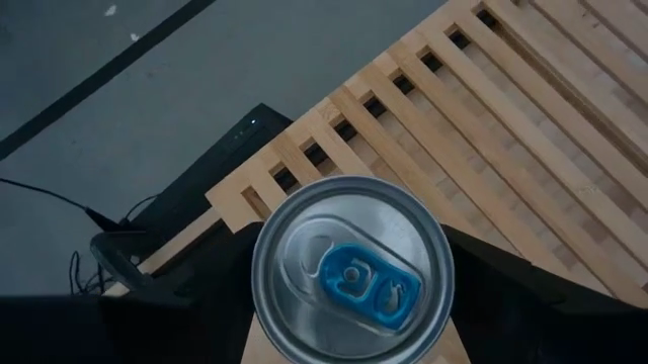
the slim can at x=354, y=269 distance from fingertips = 3 centimeters.
